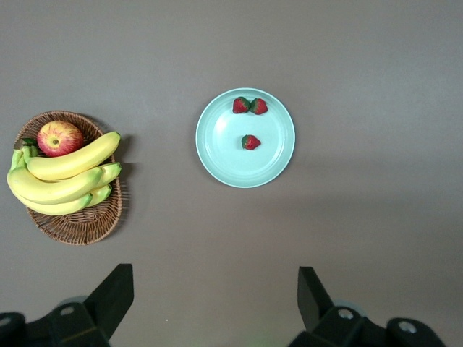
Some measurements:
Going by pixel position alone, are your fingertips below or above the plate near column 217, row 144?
below
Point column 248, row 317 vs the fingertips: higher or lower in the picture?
lower
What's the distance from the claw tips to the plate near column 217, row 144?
0.438 m
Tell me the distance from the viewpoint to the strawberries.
0.542 m
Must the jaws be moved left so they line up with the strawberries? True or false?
false
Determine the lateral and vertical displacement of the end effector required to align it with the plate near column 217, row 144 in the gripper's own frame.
0.025 m left; 0.092 m up
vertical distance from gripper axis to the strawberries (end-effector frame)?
0.165 m up
